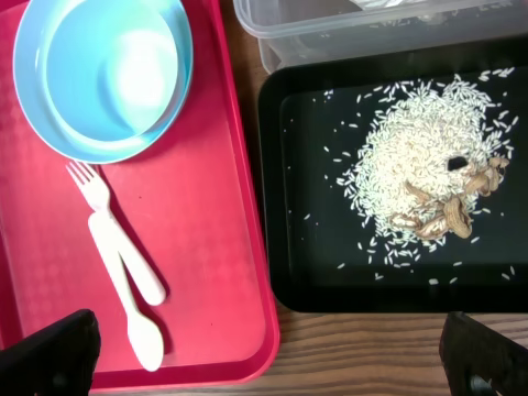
Which vertical way does the arm shift, in its camera's picture, to aim straight at the spoon at (144, 331)?
Down.
Measured only along the gripper's pointing direction, how far away from the fingertips is the spoon at (144, 331) (mm)? A rough figure will do. Spell it out.
One hundred seventy-nine millimetres.
what correction lines the end effector up with the pale blue plate at (102, 50)? horizontal and vertical
[mm] A rough figure will do. Spell it out.
One hundred fifty-eight millimetres to the left, fifty-nine millimetres up.
If the end effector travels 100 millimetres straight along where it's pointed, does it stop short of the pale blue plate at (102, 50)? (yes/no)
Yes.
What's the horizontal offset of the spoon at (144, 331) from the tool tip in this view (mm)? A rough figure will do. Spell it out.
One hundred eighteen millimetres to the left.
